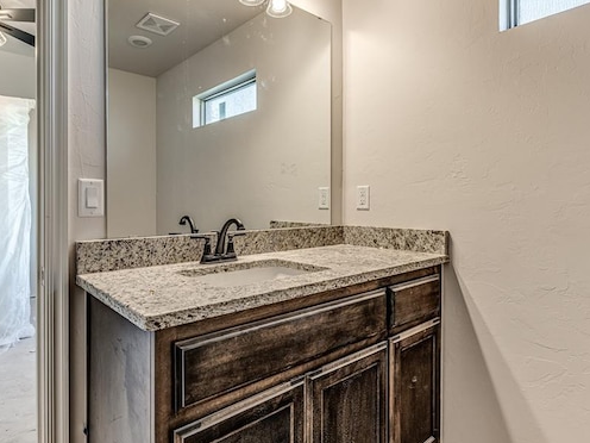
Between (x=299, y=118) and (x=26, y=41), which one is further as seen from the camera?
(x=26, y=41)

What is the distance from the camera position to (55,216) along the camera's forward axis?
41.7 inches

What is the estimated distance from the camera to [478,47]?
1458mm

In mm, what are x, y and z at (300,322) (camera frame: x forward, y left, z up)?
(1028, -12, -279)

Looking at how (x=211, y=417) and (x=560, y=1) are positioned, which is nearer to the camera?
(x=211, y=417)

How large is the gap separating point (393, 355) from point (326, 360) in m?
0.35

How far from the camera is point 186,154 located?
1447mm

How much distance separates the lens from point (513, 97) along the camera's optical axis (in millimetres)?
1383

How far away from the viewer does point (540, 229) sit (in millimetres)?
1348

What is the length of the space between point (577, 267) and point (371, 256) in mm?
677

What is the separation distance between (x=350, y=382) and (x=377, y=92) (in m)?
1.31

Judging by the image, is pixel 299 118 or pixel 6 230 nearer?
pixel 299 118

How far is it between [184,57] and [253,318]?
107 centimetres

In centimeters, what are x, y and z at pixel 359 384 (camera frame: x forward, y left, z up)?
(122, -21, -53)

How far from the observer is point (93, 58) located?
45.0 inches

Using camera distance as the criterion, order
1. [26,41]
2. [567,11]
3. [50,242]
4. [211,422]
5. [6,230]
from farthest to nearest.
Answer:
[6,230], [26,41], [567,11], [50,242], [211,422]

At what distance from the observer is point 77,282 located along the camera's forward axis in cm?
109

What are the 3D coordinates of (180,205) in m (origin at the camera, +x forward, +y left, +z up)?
(1.41, 0.46, 0.07)

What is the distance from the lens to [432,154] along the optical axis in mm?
1608

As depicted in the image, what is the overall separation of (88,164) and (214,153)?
531 millimetres

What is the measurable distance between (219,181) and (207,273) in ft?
1.42

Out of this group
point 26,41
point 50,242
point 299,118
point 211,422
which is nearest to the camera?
point 211,422

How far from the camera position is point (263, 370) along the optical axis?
3.08 feet
